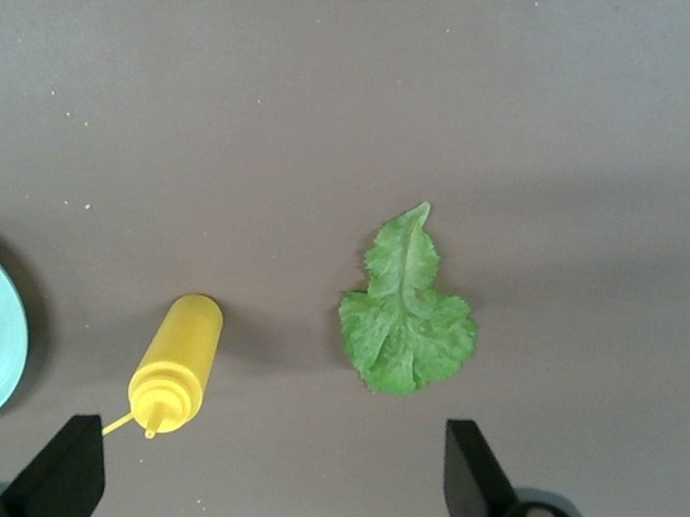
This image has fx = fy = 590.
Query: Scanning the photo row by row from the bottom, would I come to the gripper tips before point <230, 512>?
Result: no
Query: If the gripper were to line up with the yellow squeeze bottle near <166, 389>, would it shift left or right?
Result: left
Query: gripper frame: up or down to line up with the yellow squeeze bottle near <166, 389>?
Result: down
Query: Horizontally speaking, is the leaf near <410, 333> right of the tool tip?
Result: yes
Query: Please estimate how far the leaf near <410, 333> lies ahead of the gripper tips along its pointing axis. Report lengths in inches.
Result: roughly 13.0 inches
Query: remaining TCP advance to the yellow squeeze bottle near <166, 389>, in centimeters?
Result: roughly 18.9 centimeters
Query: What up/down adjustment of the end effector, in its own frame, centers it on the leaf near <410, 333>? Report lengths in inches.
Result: 3.1 inches down
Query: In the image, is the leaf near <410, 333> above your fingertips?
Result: yes
